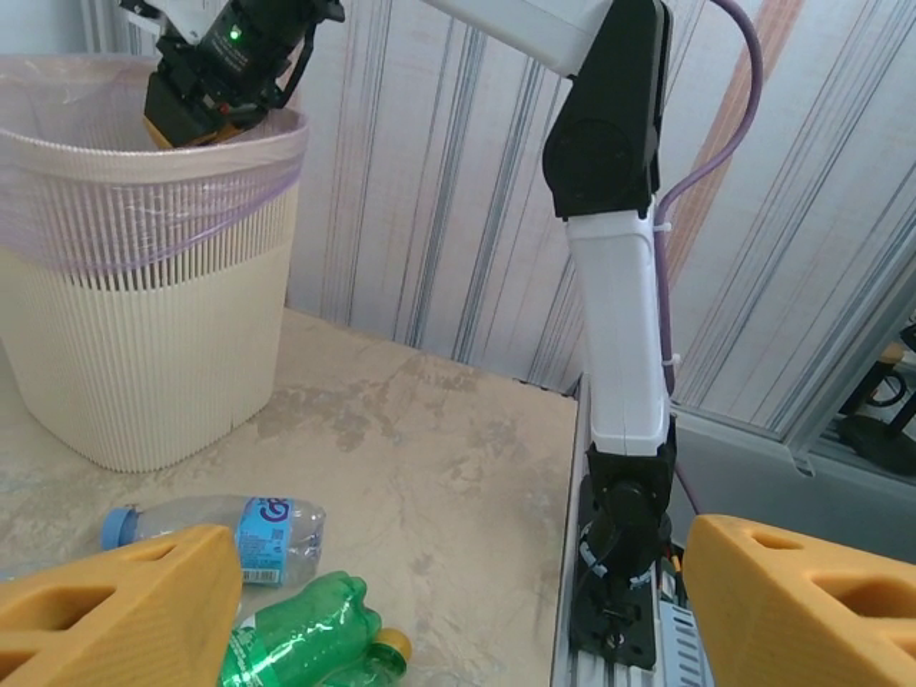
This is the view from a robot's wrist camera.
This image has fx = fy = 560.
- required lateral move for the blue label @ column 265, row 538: left
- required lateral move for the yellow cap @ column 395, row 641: left
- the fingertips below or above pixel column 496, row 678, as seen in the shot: above
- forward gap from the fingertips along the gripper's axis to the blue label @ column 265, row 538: 24 cm
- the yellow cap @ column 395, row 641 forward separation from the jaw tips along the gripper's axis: 19 cm
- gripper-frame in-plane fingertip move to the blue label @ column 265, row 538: left: 14 cm and down: 25 cm
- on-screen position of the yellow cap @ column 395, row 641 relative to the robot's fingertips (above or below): below
